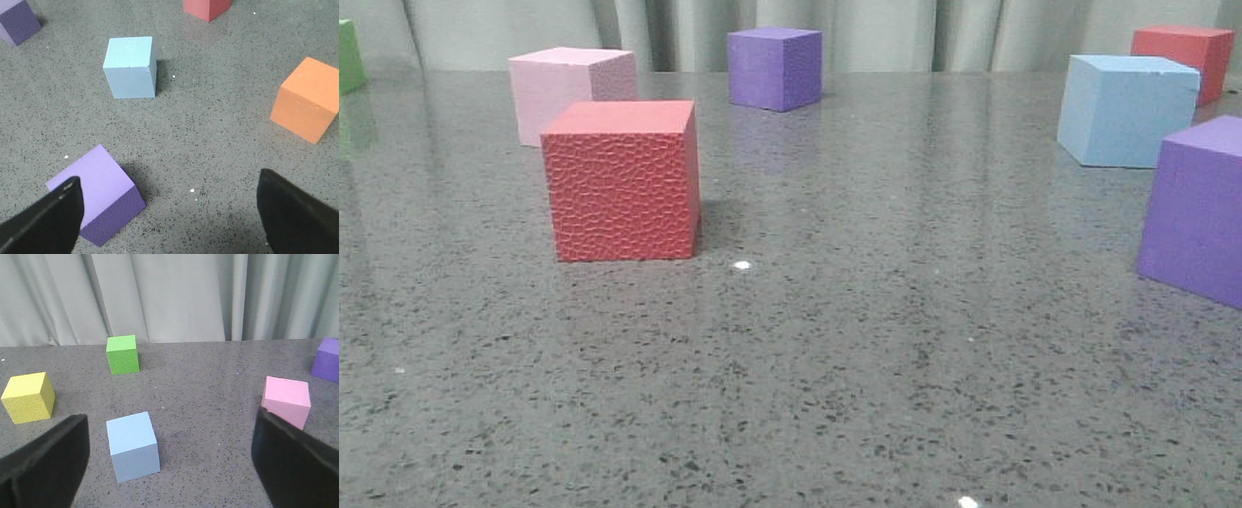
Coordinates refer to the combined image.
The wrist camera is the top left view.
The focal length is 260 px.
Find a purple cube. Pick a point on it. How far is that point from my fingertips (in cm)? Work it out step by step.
Where the fingertips would meet: at (174, 192), depth ~ 11.7 cm
Purple cube: at (98, 193), depth ~ 23.4 cm
Forward = object depth - fingertip depth = 23.4 - 11.7 = 11.7 cm
Right of the fingertips ~ -6.5 cm
Down from the fingertips ~ 3.3 cm
Straight-line distance = sqrt(forward**2 + right**2 + down**2) = sqrt(11.7**2 + (-6.5)**2 + 3.3**2) = 13.8 cm
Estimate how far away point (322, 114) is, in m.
0.270
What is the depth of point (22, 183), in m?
0.315
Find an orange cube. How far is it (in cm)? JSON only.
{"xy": [305, 100], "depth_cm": 27.4}
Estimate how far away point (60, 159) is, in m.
0.329
